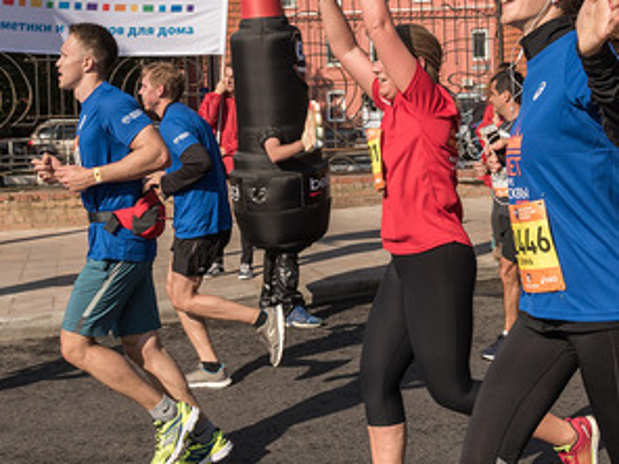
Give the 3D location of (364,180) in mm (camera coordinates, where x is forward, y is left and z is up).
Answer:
(15083, -786, 740)

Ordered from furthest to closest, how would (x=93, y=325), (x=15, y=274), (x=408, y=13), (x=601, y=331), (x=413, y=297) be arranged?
(x=408, y=13) > (x=15, y=274) > (x=93, y=325) > (x=413, y=297) > (x=601, y=331)

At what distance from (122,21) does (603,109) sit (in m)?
9.61

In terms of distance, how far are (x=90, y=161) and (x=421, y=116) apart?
1.57 metres

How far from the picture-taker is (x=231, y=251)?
11.2 metres

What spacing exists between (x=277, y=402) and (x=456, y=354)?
92.7 inches

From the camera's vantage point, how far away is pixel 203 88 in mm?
13300

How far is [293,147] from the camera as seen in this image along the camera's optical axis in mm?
5342

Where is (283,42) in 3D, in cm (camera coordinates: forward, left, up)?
(513, 13, 92)

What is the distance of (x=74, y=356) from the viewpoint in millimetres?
4595

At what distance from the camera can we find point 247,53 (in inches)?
203

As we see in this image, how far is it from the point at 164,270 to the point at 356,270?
183cm

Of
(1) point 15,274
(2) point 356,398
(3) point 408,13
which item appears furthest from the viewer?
(3) point 408,13

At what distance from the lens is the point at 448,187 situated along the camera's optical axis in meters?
3.84

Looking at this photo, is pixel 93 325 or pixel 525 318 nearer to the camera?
pixel 525 318

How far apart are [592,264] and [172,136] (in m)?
3.32

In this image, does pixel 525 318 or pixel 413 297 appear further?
pixel 413 297

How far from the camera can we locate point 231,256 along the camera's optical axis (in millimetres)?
10866

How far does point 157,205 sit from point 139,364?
0.74 m

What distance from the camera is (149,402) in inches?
185

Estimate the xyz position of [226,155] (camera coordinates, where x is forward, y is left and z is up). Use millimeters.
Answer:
(9817, 758, 712)

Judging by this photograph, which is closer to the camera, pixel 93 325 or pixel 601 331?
pixel 601 331

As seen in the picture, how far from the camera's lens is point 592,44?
8.11 ft
